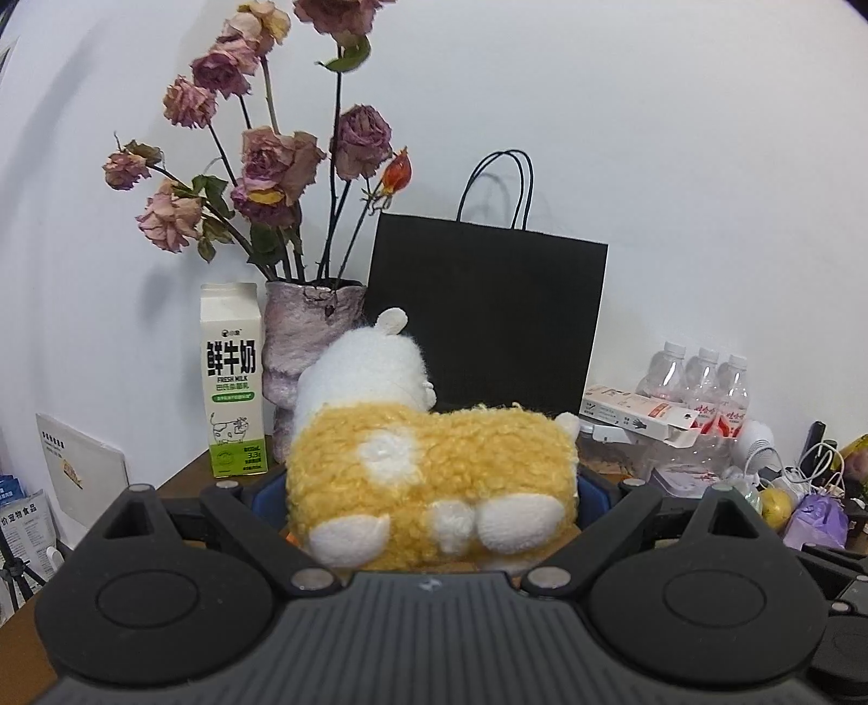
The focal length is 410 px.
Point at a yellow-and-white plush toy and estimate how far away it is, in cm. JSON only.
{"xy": [393, 486], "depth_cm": 10.1}
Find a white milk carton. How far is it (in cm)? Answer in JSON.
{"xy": [230, 307], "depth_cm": 41.3}
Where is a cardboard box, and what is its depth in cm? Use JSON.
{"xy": [658, 420], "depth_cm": 39.7}
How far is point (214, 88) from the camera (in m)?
0.266
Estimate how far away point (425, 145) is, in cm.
48.6
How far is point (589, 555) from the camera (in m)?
0.065
